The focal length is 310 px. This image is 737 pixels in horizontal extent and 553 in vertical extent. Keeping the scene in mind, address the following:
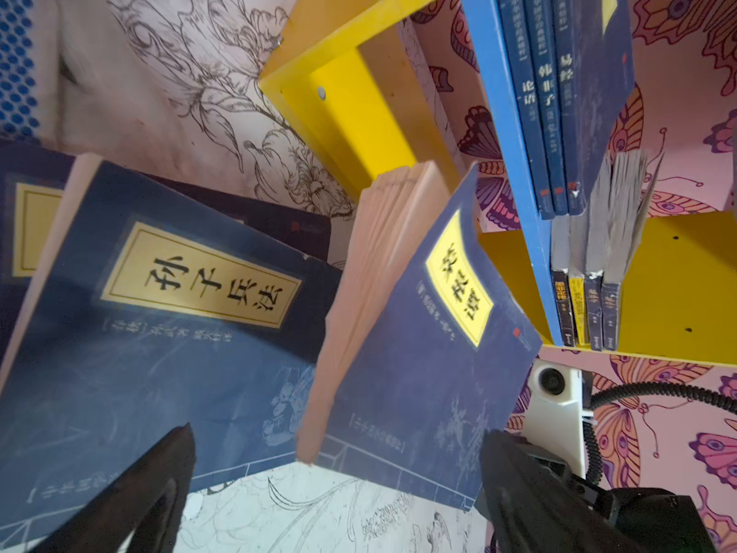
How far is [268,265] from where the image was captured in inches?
5.83

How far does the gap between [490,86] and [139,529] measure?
0.741 ft

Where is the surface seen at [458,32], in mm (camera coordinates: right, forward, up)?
(124, 449, 323)

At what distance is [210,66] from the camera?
176mm

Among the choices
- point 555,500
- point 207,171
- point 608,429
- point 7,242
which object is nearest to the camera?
point 555,500

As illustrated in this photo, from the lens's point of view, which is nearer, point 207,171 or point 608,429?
point 207,171

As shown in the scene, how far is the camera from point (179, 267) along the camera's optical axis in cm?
11.7

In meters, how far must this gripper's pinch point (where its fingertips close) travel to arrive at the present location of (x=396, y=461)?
0.073

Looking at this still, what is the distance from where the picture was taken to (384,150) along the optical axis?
325 millimetres

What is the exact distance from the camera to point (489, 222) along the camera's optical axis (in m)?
0.760

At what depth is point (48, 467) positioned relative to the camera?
0.333 ft

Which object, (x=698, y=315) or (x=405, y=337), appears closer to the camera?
(x=405, y=337)

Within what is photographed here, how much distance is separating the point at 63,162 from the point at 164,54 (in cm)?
9.0

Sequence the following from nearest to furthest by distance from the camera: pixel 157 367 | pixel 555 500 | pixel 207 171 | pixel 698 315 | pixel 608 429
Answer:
pixel 555 500
pixel 157 367
pixel 207 171
pixel 698 315
pixel 608 429

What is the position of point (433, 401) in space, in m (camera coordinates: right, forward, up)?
(0.033, 0.172, -0.062)

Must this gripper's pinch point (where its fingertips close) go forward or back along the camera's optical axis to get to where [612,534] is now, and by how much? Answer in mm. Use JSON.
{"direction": "back", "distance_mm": 31}

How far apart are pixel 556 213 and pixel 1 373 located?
32.7cm

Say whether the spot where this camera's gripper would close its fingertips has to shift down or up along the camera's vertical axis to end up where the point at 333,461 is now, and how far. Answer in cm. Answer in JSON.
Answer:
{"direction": "down", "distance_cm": 1.8}

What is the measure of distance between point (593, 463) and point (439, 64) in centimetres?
50.5

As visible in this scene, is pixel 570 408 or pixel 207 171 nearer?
pixel 207 171

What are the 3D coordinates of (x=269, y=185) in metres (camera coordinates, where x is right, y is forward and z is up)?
(-0.072, 0.213, 0.060)

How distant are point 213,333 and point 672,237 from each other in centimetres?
61.3

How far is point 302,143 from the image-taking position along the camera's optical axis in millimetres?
242

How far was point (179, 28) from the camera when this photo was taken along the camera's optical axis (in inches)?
6.34

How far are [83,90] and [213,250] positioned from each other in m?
0.087

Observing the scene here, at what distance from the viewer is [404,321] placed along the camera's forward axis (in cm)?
14.4

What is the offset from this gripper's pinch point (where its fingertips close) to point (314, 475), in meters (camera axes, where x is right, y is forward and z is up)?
(-0.033, 0.155, -0.100)
